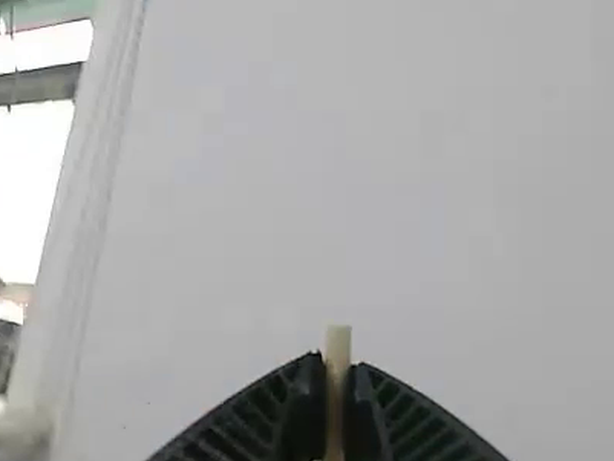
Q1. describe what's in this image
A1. A gripper with dark ribbed fingers holds a thin upright stick in front of a plain pale wall, with a bright window at the left edge.

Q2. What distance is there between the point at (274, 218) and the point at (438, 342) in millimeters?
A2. Around 162 mm, point to point.

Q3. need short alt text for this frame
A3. Wrist camera view of a gripper pinching a thin stick against a blank wall.

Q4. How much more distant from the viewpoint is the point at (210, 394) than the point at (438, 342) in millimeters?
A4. By about 89 mm.

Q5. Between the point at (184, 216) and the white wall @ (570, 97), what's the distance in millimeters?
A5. Approximately 308 mm.

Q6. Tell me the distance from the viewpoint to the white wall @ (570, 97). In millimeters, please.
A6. Maybe 409 mm.

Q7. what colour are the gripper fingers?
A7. They're black, or a very dark grey.

